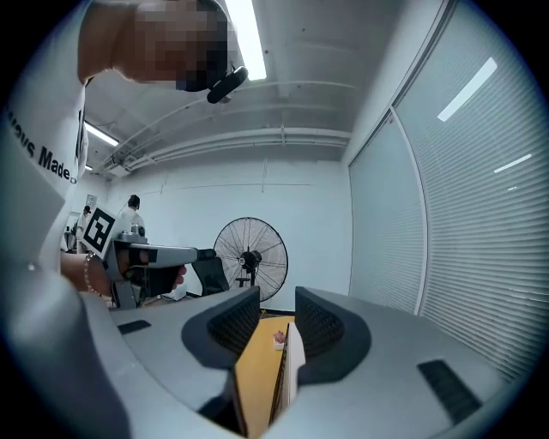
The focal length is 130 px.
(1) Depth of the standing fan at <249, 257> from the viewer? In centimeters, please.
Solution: about 115.8 centimeters
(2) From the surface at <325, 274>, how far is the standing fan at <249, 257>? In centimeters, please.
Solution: about 118.9 centimeters
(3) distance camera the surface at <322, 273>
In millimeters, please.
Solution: about 1725 millimeters
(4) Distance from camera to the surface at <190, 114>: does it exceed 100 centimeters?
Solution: yes
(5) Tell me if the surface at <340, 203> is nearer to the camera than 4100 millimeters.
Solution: yes
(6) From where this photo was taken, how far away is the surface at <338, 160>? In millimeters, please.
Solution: about 2035 millimeters
